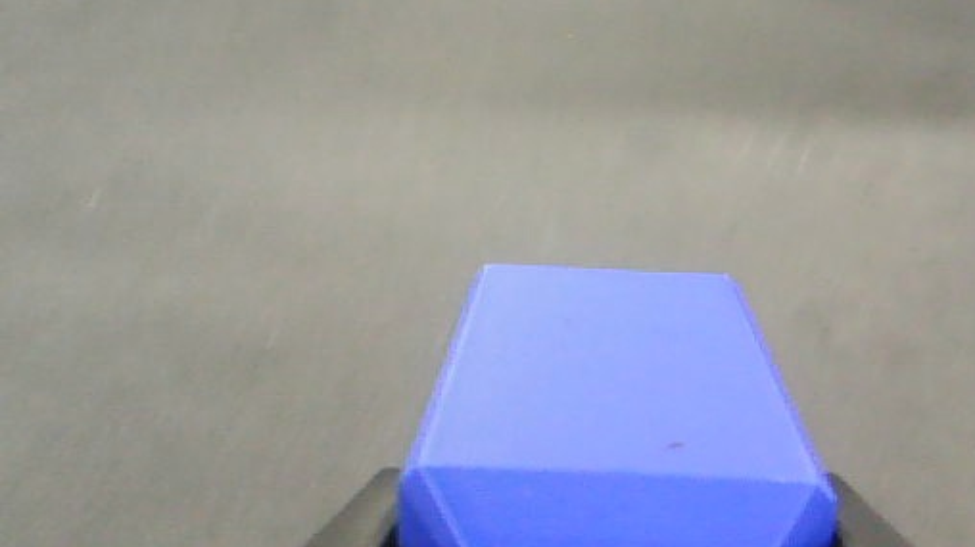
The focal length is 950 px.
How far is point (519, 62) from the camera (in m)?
0.708
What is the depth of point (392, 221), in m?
0.552
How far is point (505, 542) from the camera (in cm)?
9.3
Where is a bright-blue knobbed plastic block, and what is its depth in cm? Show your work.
Location: (620, 505)
Endpoints: (400, 530), (833, 530)
Size in pixels = 833 − 400 = 433 px
Physical size ≈ 4.6 cm
Depth = focal length × physical size ÷ size in pixels = 950 × 4.6 ÷ 433 = 10.1 cm
